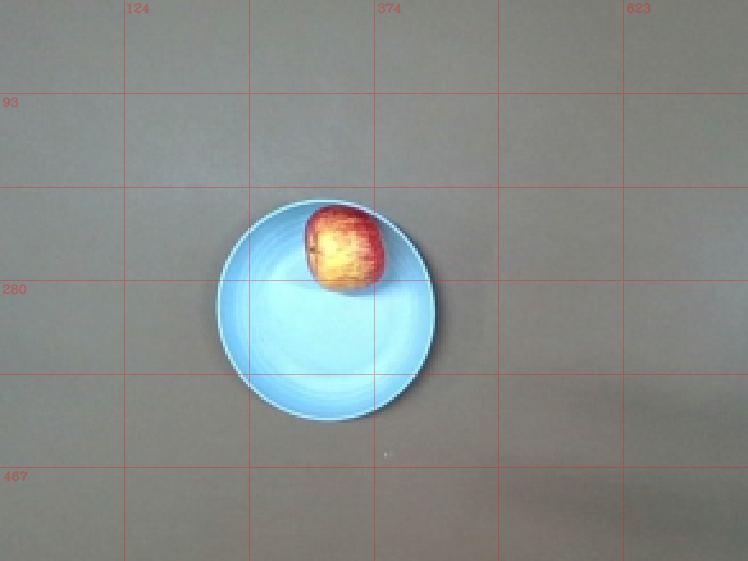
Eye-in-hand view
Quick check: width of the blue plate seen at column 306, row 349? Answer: About 20.1 cm.
